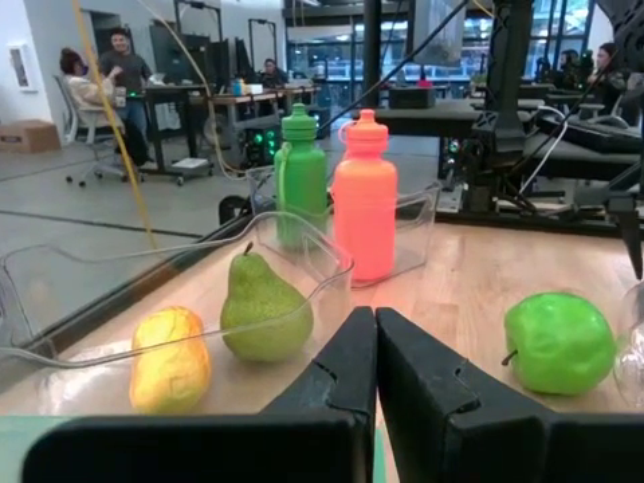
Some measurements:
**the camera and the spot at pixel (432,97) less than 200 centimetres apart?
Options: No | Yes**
Yes

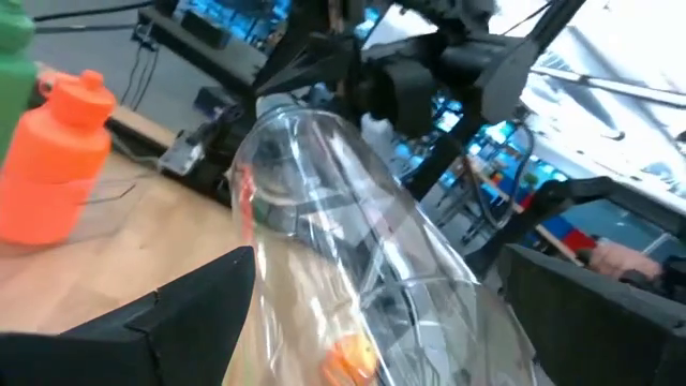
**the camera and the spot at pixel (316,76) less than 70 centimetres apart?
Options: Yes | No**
Yes

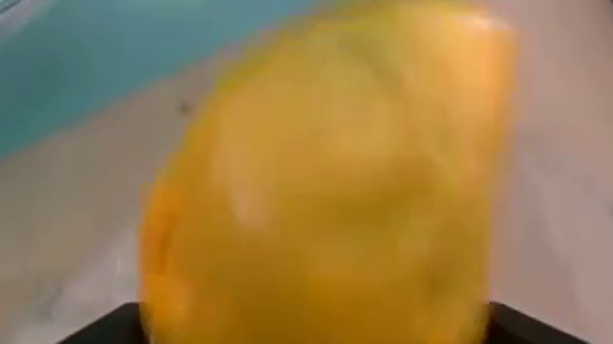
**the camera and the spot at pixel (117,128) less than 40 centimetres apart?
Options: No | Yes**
Yes

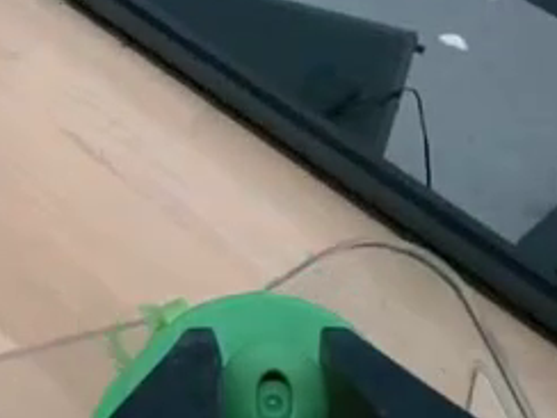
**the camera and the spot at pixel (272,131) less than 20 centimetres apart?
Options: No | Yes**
No

